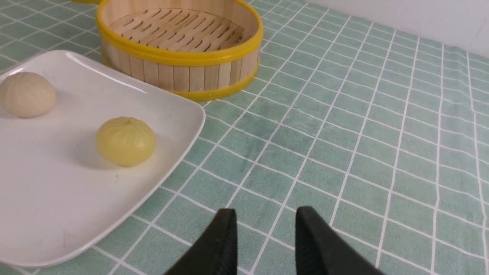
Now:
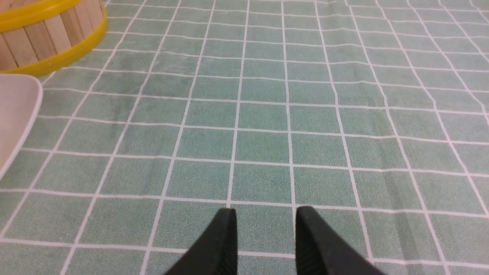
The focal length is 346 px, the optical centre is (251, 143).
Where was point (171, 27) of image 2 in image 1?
[306, 87]
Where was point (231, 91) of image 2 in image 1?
[343, 162]
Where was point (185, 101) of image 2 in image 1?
[302, 158]
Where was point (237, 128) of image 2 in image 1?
[340, 198]
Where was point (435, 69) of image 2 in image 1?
out of view
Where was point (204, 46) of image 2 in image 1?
[329, 112]
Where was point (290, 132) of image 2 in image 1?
[386, 218]
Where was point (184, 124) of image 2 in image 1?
[297, 179]
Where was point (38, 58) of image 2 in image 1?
[204, 89]
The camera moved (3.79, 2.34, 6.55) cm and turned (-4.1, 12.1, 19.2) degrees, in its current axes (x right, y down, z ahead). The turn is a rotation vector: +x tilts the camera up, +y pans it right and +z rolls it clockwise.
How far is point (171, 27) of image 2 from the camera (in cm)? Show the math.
Same point in image 1: (306, 87)
Lens distortion: small
Corrected for the turn = (306, 87) rotated by (4.1, -12.1, -19.2) degrees = (208, 59)
Disparity in x = 208 - 171 = 37 px
Pixels from centre = 208 - 251 = -43 px
Depth = (focal length * move right - pixels from centre * move ahead) / disparity = (346 * 3.79 - (-43) * 6.55) / 37 = (1311.34 - (-281.65)) / 37 = 1592.99 / 37 = 43.1 cm
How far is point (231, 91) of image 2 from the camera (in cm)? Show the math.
Same point in image 1: (343, 162)
Lens distortion: small
Corrected for the turn = (343, 162) rotated by (4.1, -12.1, -19.2) degrees = (266, 119)
Disparity in x = 266 - 231 = 35 px
Pixels from centre = 266 - 251 = 15 px
Depth = (focal length * move right - pixels from centre * move ahead) / disparity = (346 * 3.79 - 15 * 6.55) / 35 = (1311.34 - 98.25) / 35 = 1213.09 / 35 = 34.7 cm
